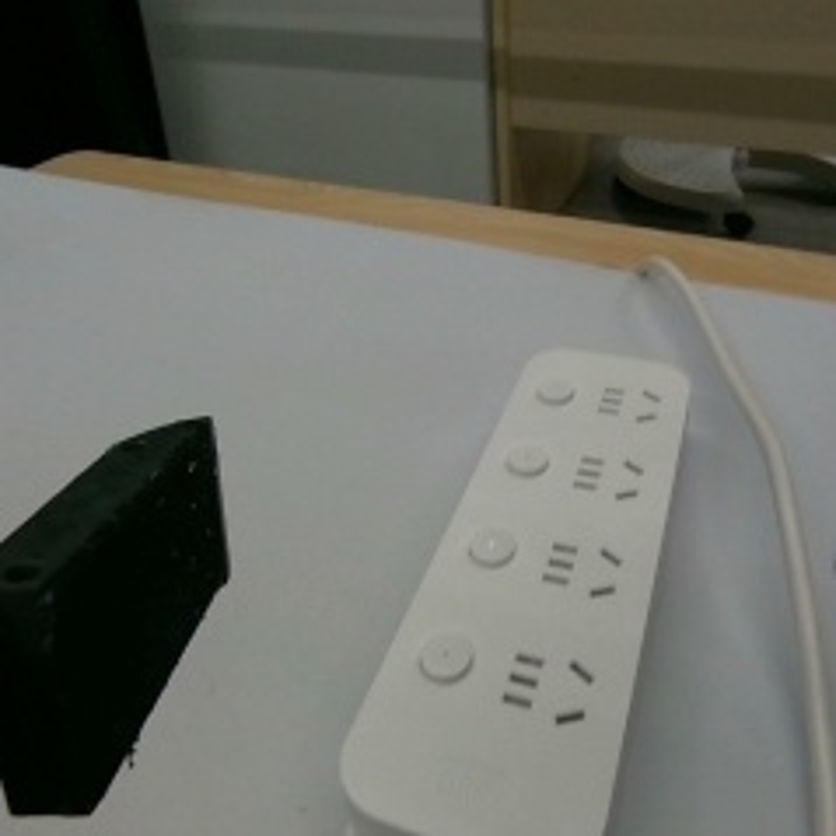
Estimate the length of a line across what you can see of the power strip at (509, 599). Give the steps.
True span ~ 6.6 cm
Endpoints: (423, 582), (646, 627)
Span in the image = sqrt((646 - 423)**2 + (627 - 582)**2) = 227 px
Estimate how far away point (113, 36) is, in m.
1.329
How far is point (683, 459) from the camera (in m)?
0.314
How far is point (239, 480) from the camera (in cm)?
31.7
